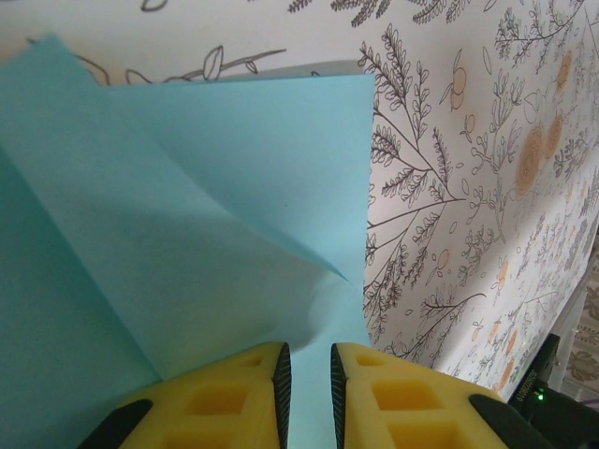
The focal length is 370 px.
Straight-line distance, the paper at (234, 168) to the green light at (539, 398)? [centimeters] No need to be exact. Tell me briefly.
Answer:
I get 43 centimetres.
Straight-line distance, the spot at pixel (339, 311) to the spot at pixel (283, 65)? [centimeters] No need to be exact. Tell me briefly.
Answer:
I get 7 centimetres.
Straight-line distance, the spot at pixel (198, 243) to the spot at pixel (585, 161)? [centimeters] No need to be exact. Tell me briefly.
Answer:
I get 36 centimetres.
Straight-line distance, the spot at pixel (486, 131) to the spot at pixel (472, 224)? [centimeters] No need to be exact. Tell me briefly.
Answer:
I get 4 centimetres.
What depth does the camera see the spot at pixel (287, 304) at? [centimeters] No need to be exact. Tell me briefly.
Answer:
The spot at pixel (287, 304) sits about 9 centimetres away.
